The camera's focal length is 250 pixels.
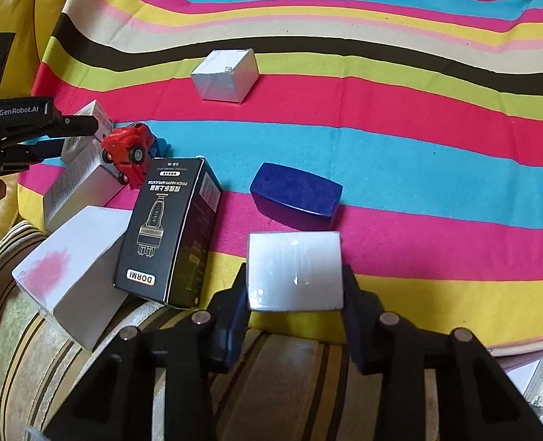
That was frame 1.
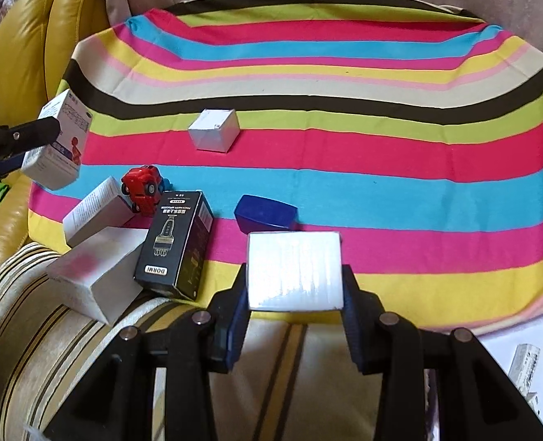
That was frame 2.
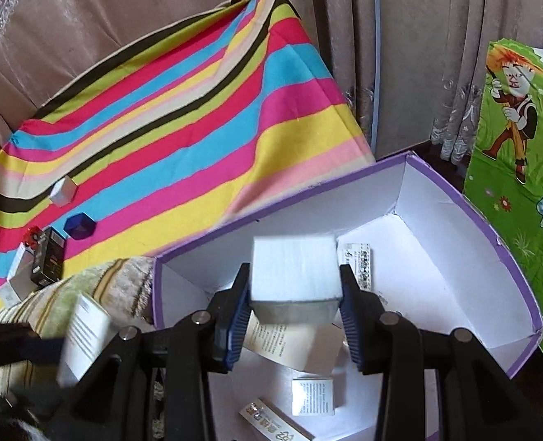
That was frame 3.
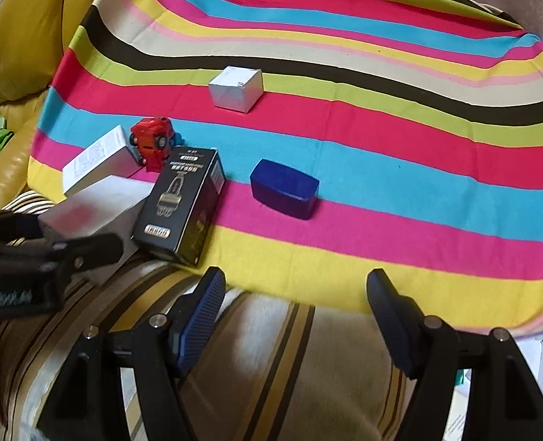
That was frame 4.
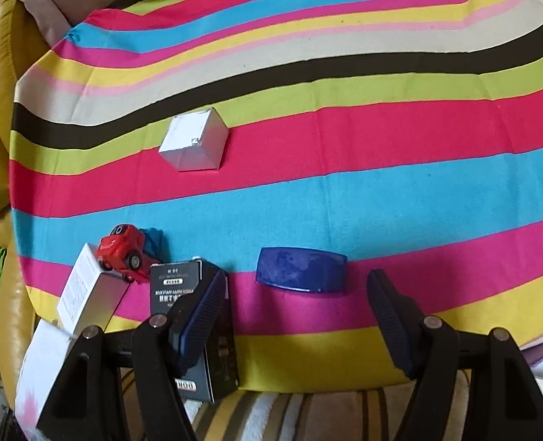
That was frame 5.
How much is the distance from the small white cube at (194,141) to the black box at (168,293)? Approximately 11.2 centimetres.
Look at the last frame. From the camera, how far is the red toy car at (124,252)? Approximately 14.7 centimetres.
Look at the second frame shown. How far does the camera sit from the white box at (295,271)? Approximately 9.8 centimetres.
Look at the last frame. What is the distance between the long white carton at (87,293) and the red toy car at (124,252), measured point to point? Approximately 6.5 centimetres.
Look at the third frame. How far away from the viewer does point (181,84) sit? Approximately 49.3 centimetres.
